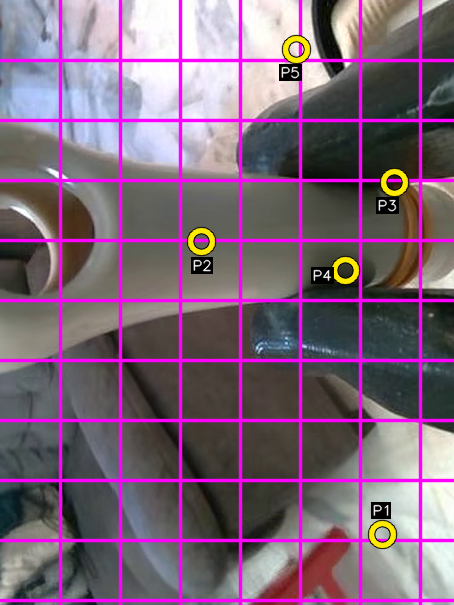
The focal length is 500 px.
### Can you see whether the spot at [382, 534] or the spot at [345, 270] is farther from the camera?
the spot at [382, 534]

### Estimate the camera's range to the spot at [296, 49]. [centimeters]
Close to 100.7 centimetres.

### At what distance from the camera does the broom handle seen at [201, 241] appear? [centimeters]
Around 6.7 centimetres.

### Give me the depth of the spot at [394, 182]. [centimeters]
Looks like 8.3 centimetres.

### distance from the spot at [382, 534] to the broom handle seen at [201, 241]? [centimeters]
It's about 130.3 centimetres.

